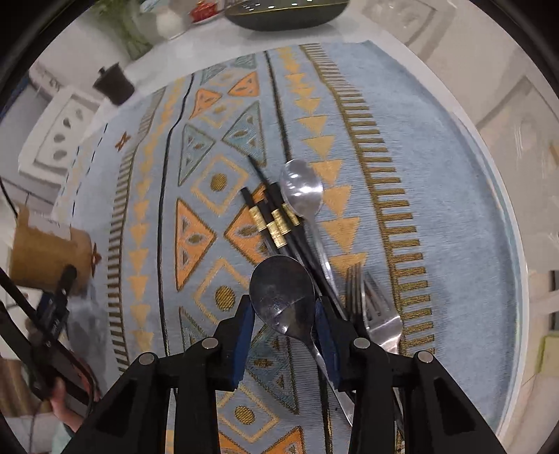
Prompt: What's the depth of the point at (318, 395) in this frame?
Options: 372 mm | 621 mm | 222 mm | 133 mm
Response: 133 mm

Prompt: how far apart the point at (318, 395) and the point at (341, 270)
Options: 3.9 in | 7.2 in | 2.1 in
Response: 3.9 in

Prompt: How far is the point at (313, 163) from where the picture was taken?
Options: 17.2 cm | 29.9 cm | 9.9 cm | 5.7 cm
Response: 17.2 cm

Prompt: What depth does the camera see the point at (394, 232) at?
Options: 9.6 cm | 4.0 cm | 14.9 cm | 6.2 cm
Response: 14.9 cm

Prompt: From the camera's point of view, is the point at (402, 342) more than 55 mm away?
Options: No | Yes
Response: Yes

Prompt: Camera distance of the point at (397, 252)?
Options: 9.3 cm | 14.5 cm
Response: 14.5 cm

